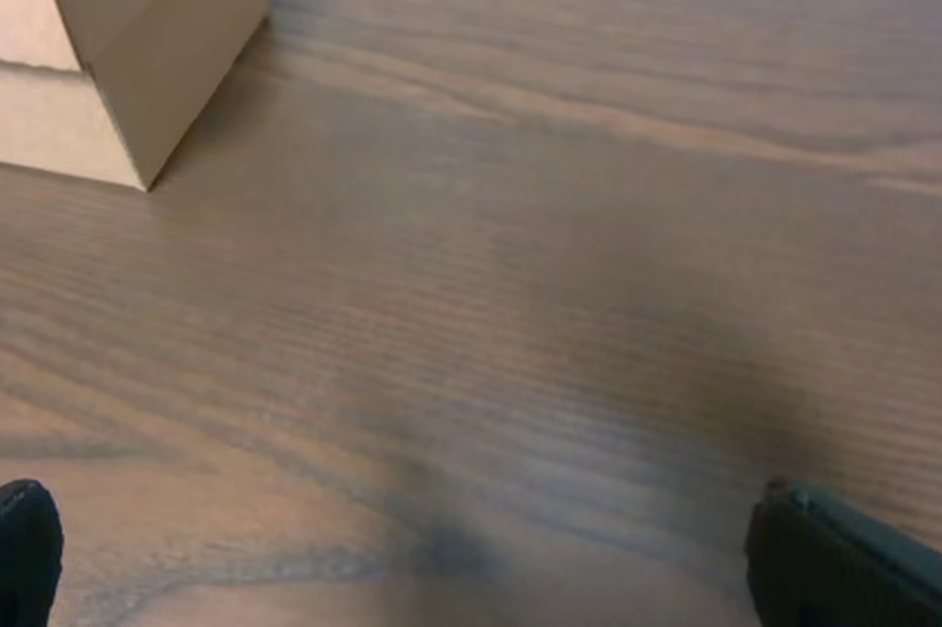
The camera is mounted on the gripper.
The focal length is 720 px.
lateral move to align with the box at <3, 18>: 12.7 cm left
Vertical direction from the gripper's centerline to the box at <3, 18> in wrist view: up
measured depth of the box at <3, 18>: 23.1 cm
